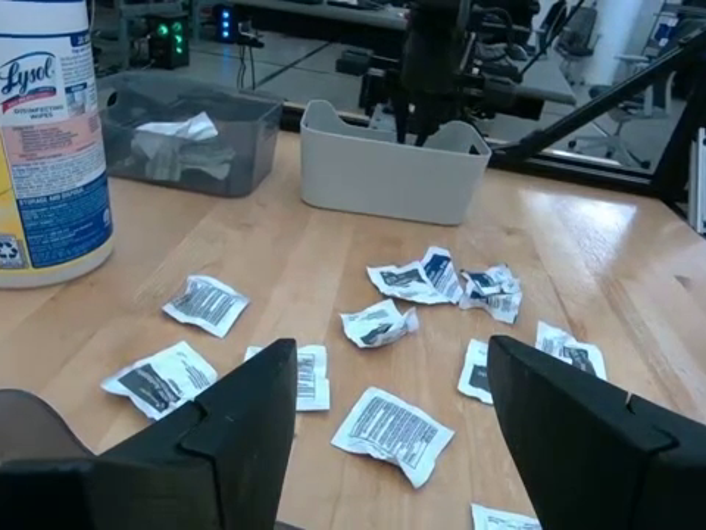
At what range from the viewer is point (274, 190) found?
52.4 centimetres

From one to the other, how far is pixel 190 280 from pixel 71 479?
0.325 m

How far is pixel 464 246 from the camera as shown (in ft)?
1.550

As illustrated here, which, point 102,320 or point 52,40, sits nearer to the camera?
point 52,40

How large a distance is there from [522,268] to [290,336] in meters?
0.244

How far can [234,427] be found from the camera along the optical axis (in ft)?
0.214

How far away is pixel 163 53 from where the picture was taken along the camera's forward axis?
16.095 ft

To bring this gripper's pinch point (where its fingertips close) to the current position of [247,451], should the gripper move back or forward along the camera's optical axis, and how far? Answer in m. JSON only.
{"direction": "back", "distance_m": 0.040}

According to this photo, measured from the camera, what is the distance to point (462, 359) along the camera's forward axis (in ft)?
1.066

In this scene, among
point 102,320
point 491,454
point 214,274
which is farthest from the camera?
point 214,274

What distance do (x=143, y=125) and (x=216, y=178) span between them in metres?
0.140

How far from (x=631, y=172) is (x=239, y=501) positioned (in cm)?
79.8

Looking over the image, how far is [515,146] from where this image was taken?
69.9cm

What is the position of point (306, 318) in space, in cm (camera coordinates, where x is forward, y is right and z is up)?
(33.9, -3.3, -3.8)

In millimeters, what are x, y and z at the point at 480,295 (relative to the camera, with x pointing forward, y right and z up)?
(393, 104, -25)

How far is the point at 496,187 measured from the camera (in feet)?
2.088

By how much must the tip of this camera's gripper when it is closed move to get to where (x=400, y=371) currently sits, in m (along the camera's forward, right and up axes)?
(0.196, 0.022, -0.048)

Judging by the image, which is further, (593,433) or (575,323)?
(575,323)

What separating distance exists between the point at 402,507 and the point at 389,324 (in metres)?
0.137

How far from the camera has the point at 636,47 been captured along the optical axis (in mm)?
4621

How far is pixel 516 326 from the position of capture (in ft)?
1.212

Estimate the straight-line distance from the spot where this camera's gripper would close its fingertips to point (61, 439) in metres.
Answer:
0.118

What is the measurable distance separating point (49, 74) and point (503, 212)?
1.513 feet

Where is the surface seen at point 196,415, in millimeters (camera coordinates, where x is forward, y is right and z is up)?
(68, -23, -22)

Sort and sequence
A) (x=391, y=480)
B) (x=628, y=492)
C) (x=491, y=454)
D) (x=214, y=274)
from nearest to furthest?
1. (x=628, y=492)
2. (x=391, y=480)
3. (x=491, y=454)
4. (x=214, y=274)

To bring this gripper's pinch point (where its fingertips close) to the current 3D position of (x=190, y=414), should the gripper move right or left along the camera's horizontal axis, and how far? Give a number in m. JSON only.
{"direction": "left", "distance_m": 0.032}
